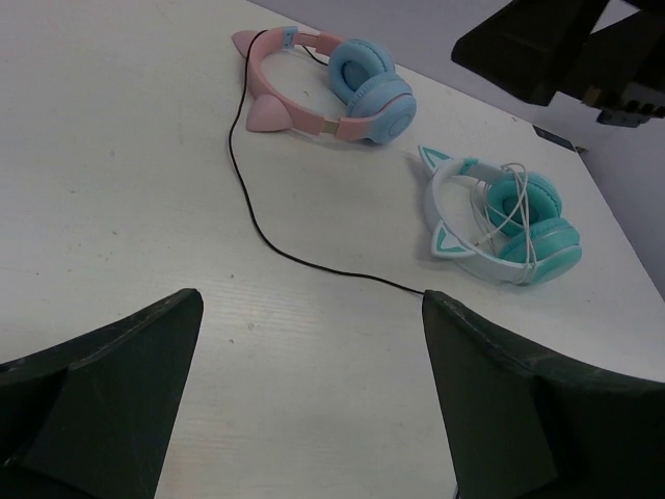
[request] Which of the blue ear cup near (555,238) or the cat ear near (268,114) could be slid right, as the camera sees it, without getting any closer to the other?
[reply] the blue ear cup
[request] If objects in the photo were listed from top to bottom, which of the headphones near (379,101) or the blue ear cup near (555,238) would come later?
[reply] the blue ear cup
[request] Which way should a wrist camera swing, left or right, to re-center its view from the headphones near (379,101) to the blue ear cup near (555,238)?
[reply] right
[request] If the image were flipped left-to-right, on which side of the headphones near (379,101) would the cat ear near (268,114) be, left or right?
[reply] right
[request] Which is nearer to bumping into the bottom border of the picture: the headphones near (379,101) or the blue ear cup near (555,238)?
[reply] the blue ear cup
